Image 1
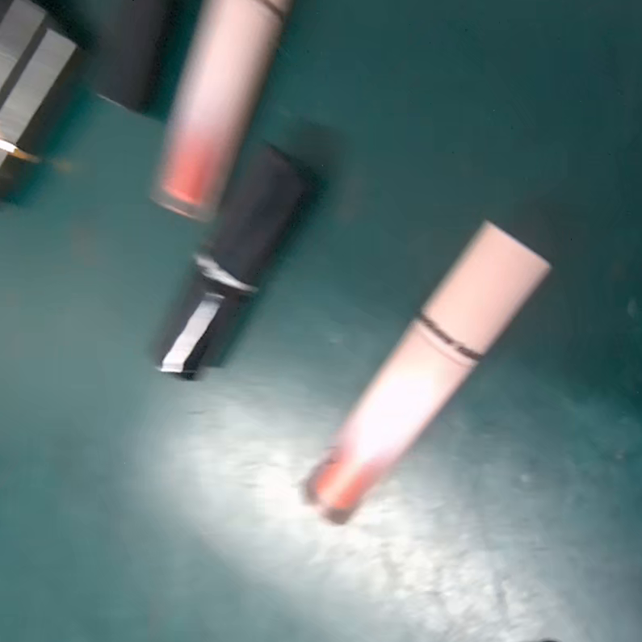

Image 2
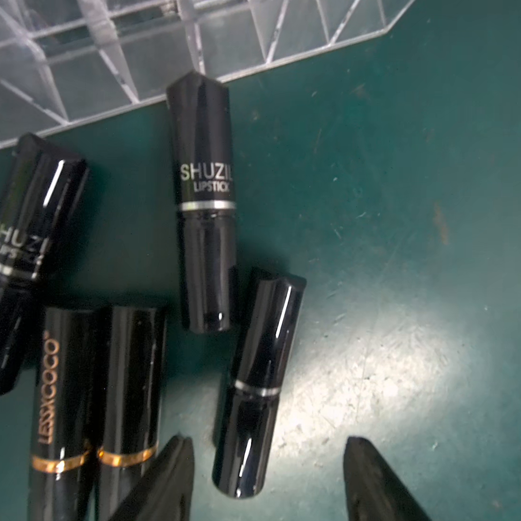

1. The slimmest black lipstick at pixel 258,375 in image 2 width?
1.8 cm
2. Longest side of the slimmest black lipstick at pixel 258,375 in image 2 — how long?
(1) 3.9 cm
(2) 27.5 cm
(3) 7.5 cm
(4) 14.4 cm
(3) 7.5 cm
